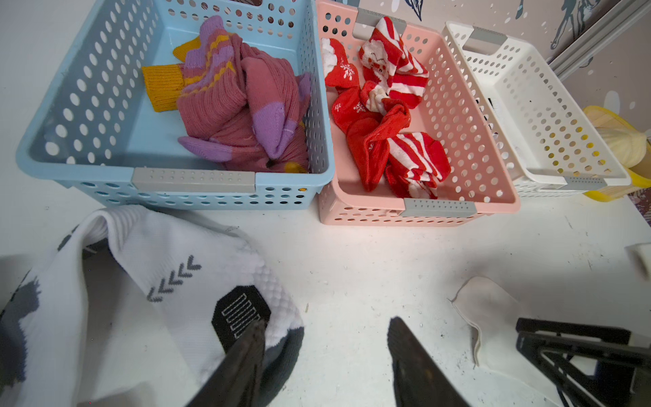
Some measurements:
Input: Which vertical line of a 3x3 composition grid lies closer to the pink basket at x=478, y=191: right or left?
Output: Right
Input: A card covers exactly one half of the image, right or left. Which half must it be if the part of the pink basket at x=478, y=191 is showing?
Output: Left
